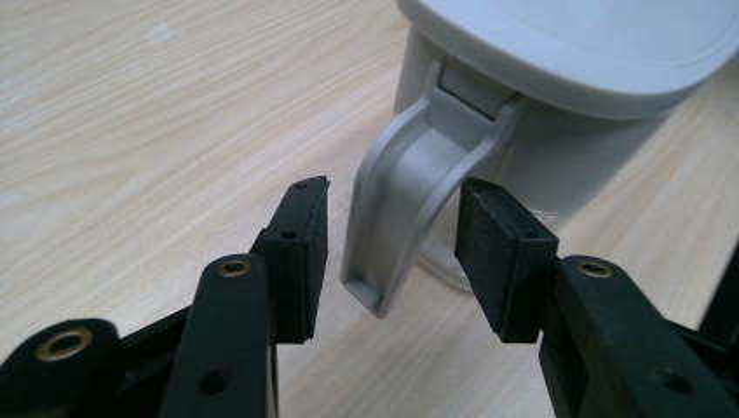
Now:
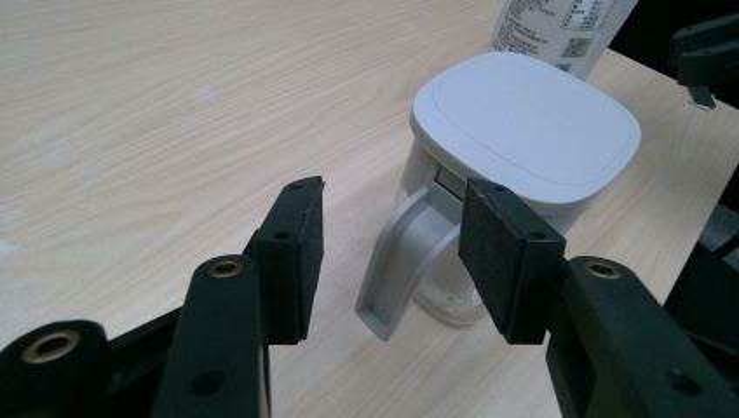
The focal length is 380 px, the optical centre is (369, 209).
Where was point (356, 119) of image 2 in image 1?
[344, 52]
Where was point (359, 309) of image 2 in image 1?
[346, 279]
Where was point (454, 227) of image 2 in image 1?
[465, 155]
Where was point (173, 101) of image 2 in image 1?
[124, 43]
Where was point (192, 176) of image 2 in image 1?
[146, 128]
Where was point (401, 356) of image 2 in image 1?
[405, 333]
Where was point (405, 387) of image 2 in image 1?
[410, 372]
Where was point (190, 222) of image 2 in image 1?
[143, 181]
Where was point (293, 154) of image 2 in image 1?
[268, 96]
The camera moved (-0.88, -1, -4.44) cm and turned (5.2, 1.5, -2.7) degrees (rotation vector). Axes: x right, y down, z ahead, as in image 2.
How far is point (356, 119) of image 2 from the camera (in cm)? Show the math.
In image 1: (344, 52)
Lens distortion: small
Without the rotation = (344, 52) rotated by (-5.2, -1.5, 2.7) degrees = (341, 90)
Disparity in y = 90 - 119 = -29 px
Pixels from centre = 90 - 209 = -119 px
Depth = (focal length * move down - pixels from centre * move ahead) / disparity = (380 * (-1) - (-119) * (-4.44)) / (-29) = (-380 - 528.36) / (-29) = -908.36 / (-29) = 31.3 cm
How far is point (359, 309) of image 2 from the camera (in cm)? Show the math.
In image 1: (346, 279)
Lens distortion: small
Without the rotation = (346, 279) rotated by (-5.2, -1.5, 2.7) degrees = (331, 314)
Disparity in x = 331 - 359 = -28 px
Pixels from centre = 331 - 369 = -38 px
Depth = (focal length * move right - pixels from centre * move ahead) / disparity = (380 * (-0.88) - (-38) * (-4.44)) / (-28) = (-334.4 - 168.72) / (-28) = -503.12 / (-28) = 18.0 cm
